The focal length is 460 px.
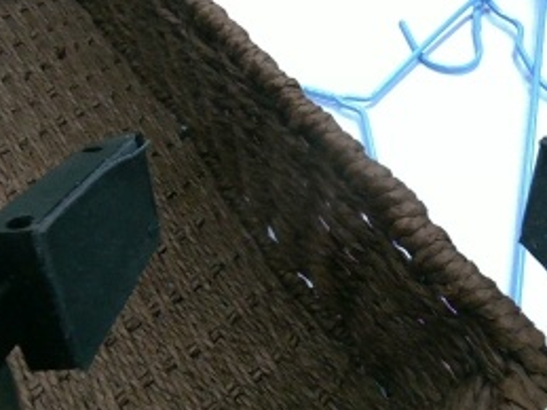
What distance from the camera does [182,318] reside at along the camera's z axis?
0.701 feet

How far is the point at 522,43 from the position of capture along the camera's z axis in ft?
1.02

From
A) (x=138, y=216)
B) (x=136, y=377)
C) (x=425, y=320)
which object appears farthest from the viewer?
(x=136, y=377)

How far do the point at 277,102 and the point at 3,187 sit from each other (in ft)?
0.61

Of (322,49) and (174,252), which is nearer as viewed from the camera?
(174,252)

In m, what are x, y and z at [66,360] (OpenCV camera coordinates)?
(-0.033, 0.025, 0.076)

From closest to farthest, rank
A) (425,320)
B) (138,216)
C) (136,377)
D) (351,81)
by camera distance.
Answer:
(138,216)
(425,320)
(136,377)
(351,81)

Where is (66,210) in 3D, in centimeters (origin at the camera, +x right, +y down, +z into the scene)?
(-3.2, 0.1, 7.3)

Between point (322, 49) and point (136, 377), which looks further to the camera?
point (322, 49)

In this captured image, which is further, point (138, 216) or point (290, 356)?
point (290, 356)

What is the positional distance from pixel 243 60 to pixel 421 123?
17.1 cm

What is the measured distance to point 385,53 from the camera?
1.004ft

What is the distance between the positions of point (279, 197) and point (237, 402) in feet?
0.29

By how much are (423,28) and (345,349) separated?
236mm

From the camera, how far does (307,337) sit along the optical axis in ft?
0.68

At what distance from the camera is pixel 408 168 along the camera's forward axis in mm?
259

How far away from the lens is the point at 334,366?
0.659 feet

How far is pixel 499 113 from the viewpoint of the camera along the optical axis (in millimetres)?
280

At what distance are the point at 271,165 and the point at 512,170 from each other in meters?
0.17

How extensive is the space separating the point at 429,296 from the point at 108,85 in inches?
9.52

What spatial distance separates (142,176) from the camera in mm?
97

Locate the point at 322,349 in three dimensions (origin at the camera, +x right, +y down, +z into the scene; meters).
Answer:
(0.022, 0.065, 0.205)

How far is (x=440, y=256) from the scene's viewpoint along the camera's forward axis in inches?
4.03
